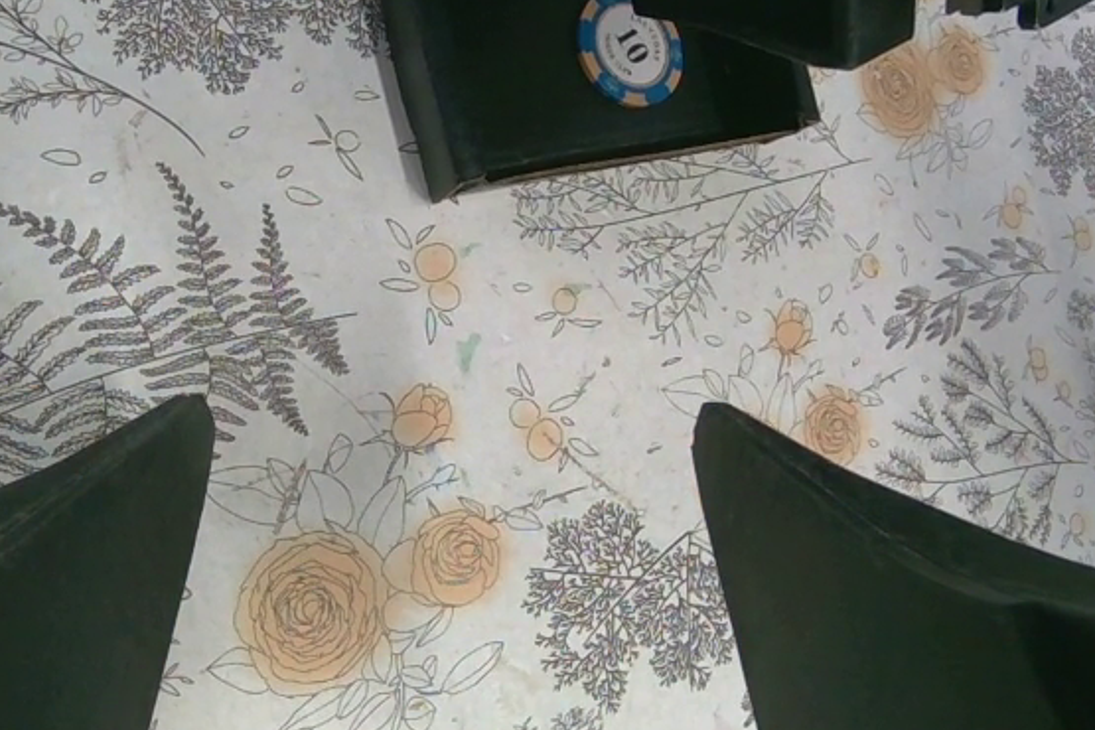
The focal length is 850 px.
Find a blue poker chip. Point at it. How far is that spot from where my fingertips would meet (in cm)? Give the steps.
Where the fingertips would meet: at (457, 422), depth: about 14.9 cm
Blue poker chip: at (630, 50), depth: about 27.1 cm
Forward = object depth - fingertip depth = 27.1 - 14.9 = 12.2 cm
Right of the fingertips: about 5.4 cm
Down from the fingertips: about -10.4 cm
Distance = sqrt(forward^2 + right^2 + down^2) = sqrt(12.2^2 + 5.4^2 + (-10.4)^2) = 16.9 cm
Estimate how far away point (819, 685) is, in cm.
9.9
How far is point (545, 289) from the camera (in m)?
0.256
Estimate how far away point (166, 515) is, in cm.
12.7
